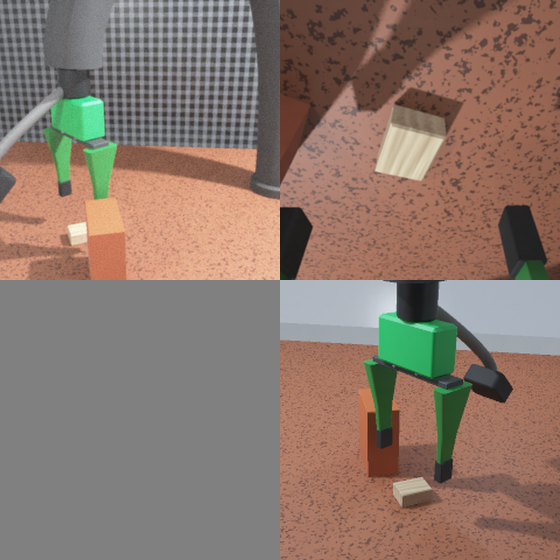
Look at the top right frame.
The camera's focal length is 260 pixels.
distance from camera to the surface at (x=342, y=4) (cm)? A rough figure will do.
approximately 11 cm
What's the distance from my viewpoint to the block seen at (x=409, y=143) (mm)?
approximately 134 mm
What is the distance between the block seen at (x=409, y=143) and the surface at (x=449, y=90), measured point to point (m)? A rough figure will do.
approximately 0.03 m
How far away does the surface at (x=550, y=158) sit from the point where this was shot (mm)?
approximately 166 mm
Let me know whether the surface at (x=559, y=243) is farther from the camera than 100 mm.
yes
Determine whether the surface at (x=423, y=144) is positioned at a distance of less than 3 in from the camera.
no
